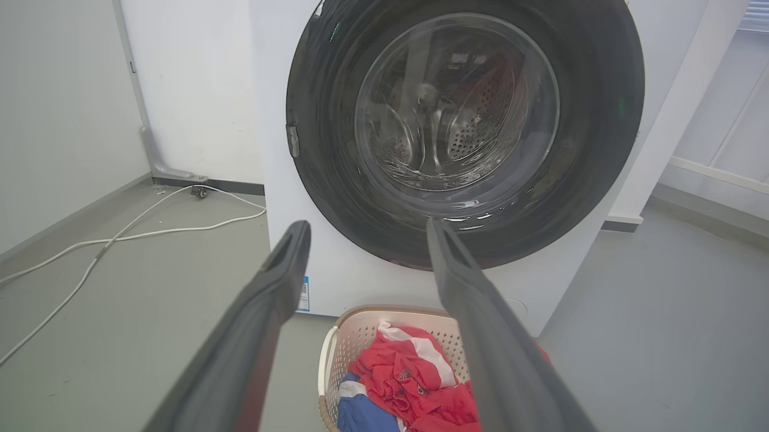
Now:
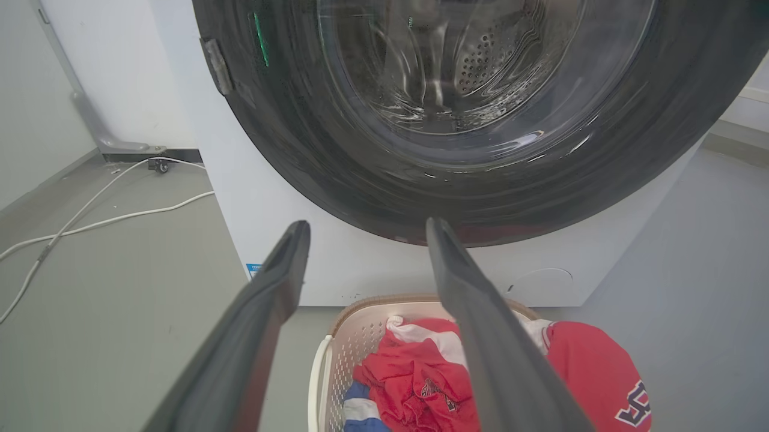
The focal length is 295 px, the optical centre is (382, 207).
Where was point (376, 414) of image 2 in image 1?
[364, 391]
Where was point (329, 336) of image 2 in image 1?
[336, 327]
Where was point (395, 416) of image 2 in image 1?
[378, 393]
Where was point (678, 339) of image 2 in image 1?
[620, 373]
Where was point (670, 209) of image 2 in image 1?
[633, 267]
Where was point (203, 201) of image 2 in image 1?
[234, 224]
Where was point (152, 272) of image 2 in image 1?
[191, 277]
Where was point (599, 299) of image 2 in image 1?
[557, 334]
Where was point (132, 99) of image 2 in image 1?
[188, 137]
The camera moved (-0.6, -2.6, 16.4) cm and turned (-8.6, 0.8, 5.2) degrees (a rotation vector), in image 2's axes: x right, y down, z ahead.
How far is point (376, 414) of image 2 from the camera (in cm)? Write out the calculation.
Same point in image 1: (364, 391)
Lens distortion: small
Corrected for the turn = (364, 391) rotated by (8.6, -0.8, -5.2) degrees = (375, 335)
Shift in y = 335 - 414 = -79 px
Pixels from centre = 335 - 207 = 128 px
Depth = (focal length * move down - pixels from centre * move ahead) / shift = (295 * (-2.6) - 128 * 16.4) / (-79) = (-767 - 2099.2) / (-79) = -2866.2 / (-79) = 36.3 cm
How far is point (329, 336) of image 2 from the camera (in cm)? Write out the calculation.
Same point in image 1: (336, 327)
Lens distortion: small
Corrected for the turn = (336, 327) rotated by (8.6, -0.8, -5.2) degrees = (343, 282)
Shift in y = 282 - 336 = -54 px
Pixels from centre = 282 - 207 = 75 px
Depth = (focal length * move down - pixels from centre * move ahead) / shift = (295 * (-2.6) - 75 * 16.4) / (-54) = (-767 - 1230) / (-54) = -1997 / (-54) = 37.0 cm
